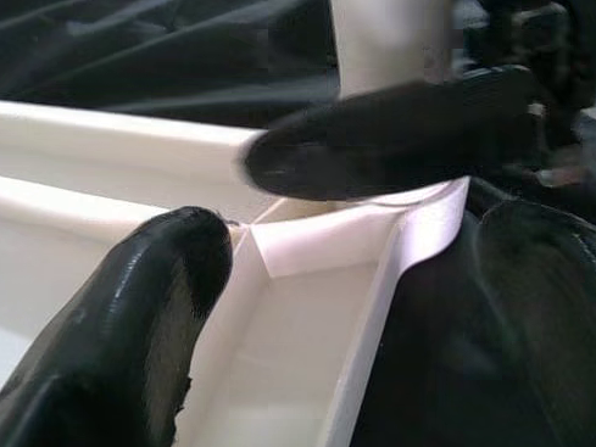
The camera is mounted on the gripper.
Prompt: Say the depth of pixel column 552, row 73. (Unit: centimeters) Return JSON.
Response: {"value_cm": 12}

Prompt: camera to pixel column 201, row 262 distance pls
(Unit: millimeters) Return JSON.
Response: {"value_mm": 87}

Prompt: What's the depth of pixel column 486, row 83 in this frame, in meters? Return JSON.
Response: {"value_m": 0.11}

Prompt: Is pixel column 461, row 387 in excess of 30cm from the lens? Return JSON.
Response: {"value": false}

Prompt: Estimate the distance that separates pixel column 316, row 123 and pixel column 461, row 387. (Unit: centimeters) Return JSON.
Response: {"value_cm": 13}

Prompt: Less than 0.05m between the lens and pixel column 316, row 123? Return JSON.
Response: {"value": false}

